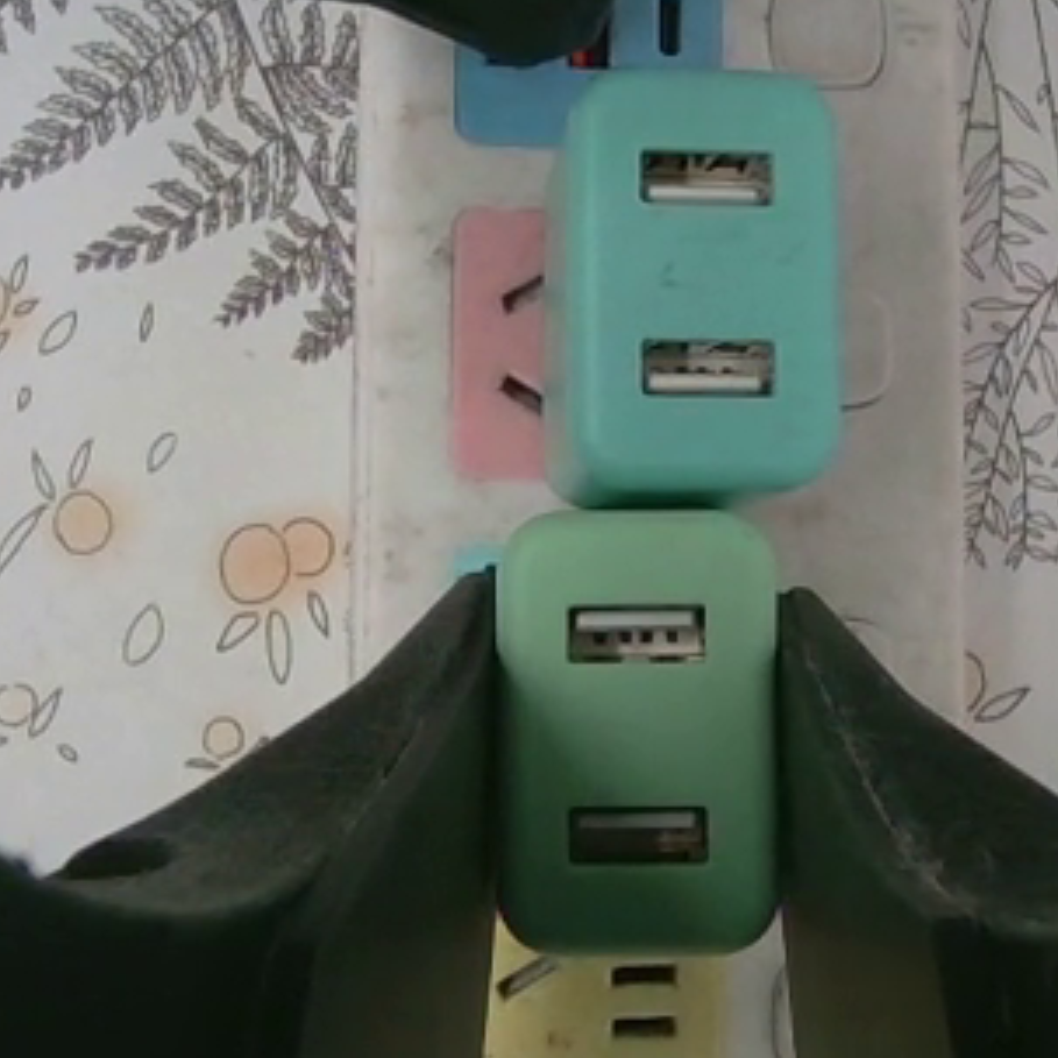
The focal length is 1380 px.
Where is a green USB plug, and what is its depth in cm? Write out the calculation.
Location: (630, 616)
Endpoints: (637, 515), (637, 951)
Apparent size = 951 - 515 = 436 px
True size ~ 3.9 cm
Distance = focal length * true size / apparent size = 1380 * 3.9 / 436 = 12.3 cm
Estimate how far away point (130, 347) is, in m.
0.194
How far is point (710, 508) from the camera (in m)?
0.134
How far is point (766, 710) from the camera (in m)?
0.123
